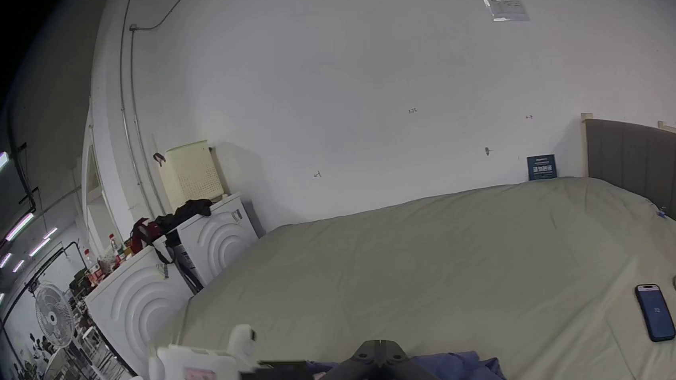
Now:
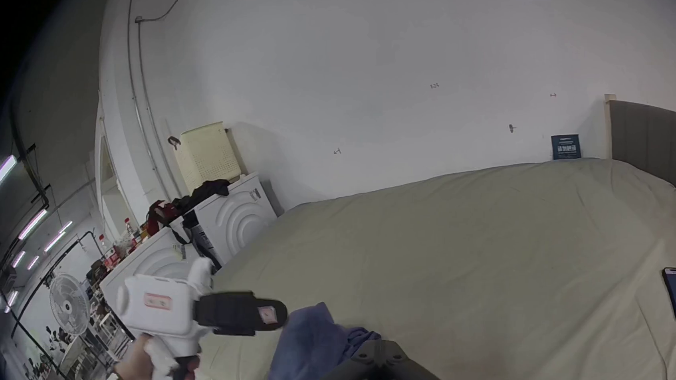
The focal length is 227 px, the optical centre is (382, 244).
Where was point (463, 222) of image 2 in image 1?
[437, 247]
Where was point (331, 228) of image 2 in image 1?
[310, 252]
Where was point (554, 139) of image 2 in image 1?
[530, 160]
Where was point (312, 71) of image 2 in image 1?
[296, 94]
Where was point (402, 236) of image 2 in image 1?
[378, 261]
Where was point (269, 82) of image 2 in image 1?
[254, 102]
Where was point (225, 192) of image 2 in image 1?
[207, 213]
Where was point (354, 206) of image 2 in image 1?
[333, 230]
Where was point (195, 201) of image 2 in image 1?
[177, 220]
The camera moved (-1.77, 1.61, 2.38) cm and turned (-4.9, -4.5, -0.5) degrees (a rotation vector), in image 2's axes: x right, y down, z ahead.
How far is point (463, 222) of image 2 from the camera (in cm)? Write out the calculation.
Same point in image 1: (437, 247)
Lens distortion: small
Corrected for the turn = (437, 247) rotated by (4.9, 4.5, 0.5) degrees = (457, 228)
Disparity in x = 457 - 463 = -6 px, too small to triangulate
Depth: about 63.5 cm
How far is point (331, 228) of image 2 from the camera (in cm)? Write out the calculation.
Same point in image 1: (310, 252)
Lens distortion: small
Corrected for the turn = (310, 252) rotated by (4.9, 4.5, 0.5) degrees = (329, 232)
Disparity in y = 232 - 228 = 4 px, too small to triangulate
Depth: about 89.9 cm
